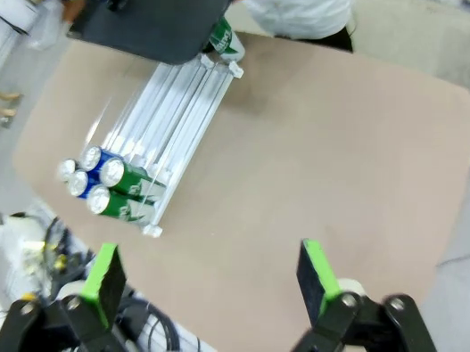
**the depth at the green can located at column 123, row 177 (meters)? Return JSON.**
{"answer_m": 0.528}

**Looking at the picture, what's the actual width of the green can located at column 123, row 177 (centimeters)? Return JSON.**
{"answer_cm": 5.2}

